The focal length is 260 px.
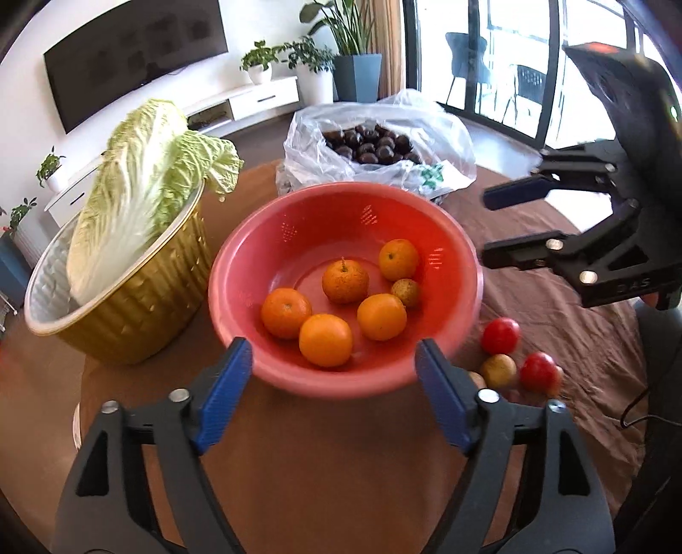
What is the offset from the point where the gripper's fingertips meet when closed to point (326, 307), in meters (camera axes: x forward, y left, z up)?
(0.089, 0.005, 0.006)

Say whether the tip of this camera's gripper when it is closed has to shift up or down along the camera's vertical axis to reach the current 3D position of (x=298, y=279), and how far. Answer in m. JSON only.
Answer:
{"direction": "up", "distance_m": 0.029}

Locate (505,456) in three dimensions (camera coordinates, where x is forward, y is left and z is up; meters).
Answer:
(0.041, -0.041, -0.044)

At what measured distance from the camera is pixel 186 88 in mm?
1348

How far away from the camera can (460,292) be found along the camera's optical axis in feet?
0.517

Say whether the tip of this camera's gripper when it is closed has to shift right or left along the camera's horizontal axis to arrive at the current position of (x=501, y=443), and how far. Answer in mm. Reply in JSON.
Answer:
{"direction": "right", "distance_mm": 43}

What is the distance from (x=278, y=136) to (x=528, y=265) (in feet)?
6.200

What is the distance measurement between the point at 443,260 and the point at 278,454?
0.188 meters

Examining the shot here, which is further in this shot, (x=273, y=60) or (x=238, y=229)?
(x=273, y=60)

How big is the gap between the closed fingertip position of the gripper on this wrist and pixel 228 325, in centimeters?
6.8

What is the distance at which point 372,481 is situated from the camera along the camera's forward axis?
0.420 feet

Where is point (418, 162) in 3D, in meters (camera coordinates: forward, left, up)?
(0.315, -0.113, 0.147)

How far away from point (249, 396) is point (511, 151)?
2.115 metres

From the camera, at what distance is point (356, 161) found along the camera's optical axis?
32.3 centimetres

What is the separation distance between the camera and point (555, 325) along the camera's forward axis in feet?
0.586

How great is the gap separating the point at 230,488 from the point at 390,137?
0.453 metres

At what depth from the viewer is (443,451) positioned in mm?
134

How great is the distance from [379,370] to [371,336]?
5.0cm

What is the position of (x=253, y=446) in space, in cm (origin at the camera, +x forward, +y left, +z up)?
(14.8, 5.6, -12.1)

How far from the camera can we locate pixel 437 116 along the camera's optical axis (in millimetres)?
296

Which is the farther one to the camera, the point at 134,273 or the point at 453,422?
the point at 134,273

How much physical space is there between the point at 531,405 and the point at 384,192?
0.738ft

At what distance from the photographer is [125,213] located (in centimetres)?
15.5

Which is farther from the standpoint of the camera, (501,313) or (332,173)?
(332,173)

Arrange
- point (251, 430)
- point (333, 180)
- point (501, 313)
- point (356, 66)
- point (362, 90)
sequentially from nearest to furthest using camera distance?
point (251, 430) → point (501, 313) → point (333, 180) → point (356, 66) → point (362, 90)

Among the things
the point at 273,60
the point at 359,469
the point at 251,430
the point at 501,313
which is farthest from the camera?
the point at 273,60

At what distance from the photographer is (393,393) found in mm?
168
